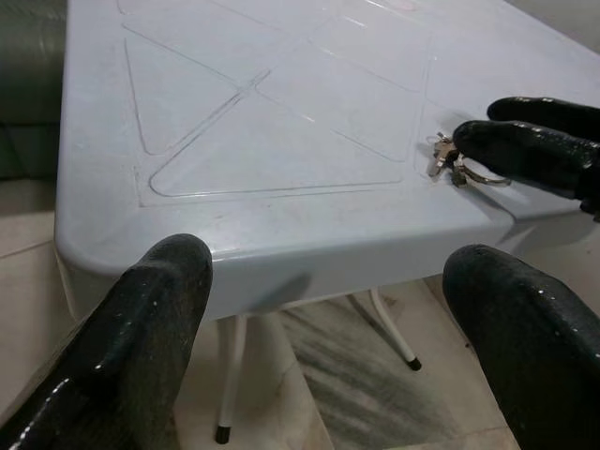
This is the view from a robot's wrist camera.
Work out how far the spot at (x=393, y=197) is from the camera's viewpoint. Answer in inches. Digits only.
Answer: 8.2
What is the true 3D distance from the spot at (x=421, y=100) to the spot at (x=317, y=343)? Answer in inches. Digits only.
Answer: 29.2
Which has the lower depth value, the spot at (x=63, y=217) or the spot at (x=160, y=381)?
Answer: spot at (x=160, y=381)
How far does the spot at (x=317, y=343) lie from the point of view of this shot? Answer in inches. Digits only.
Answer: 36.7
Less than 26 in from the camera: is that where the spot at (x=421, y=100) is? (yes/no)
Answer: yes
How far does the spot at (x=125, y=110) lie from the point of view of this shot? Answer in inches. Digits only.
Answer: 8.1
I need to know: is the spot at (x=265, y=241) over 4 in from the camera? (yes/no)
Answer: yes
